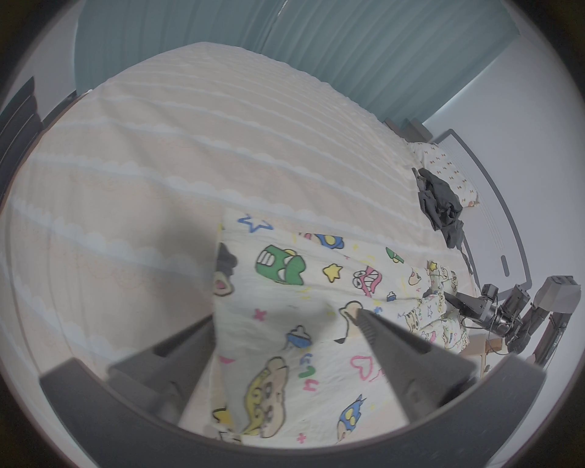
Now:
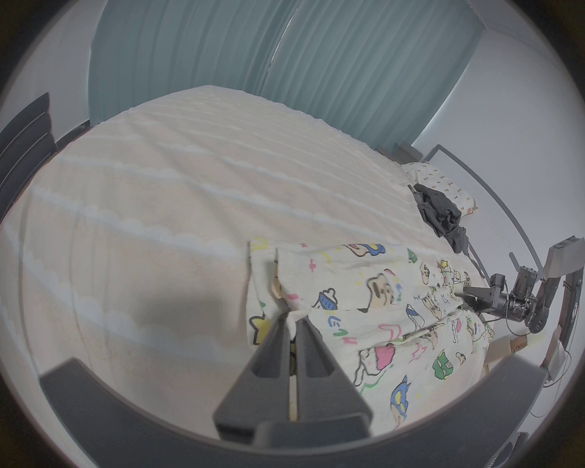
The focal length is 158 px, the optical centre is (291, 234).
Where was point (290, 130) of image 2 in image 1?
[287, 95]
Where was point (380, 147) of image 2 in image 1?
[389, 120]
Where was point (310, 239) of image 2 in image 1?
[285, 247]
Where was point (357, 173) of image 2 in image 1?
[359, 152]
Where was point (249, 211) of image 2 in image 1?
[218, 213]
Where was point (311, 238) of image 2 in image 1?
[288, 245]
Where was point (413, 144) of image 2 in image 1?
[424, 123]
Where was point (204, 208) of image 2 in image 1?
[166, 213]
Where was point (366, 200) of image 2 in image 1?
[363, 188]
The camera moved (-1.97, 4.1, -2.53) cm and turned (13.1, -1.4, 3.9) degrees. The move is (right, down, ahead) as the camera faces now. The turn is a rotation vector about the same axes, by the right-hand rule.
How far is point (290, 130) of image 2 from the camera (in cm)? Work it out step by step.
Match in image 1: (287, 95)
Lens distortion: too large to triangulate
Depth ≈ 44.3 cm
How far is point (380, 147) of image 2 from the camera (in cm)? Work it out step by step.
Match in image 1: (389, 120)
Lens distortion: too large to triangulate
Depth ≈ 147.9 cm
